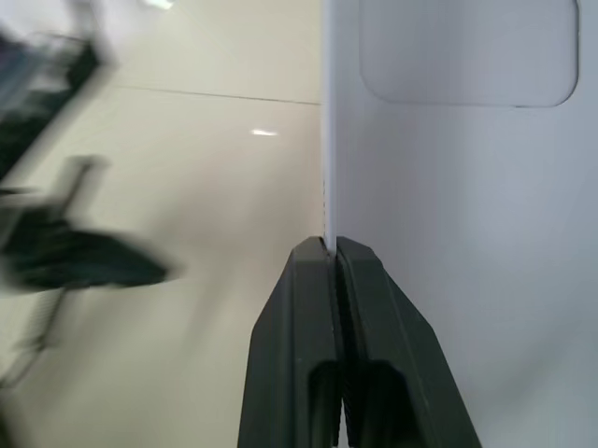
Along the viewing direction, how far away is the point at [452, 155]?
The depth is 12.9 centimeters.
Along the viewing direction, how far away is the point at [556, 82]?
The depth is 13.6 centimeters.
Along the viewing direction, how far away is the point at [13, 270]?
The depth is 19.7 centimeters.
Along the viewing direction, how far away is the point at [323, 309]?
The depth is 6.6 centimeters.
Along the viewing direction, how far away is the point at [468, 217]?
The depth is 12.3 centimeters.
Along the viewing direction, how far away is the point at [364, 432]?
The depth is 6.3 centimeters.
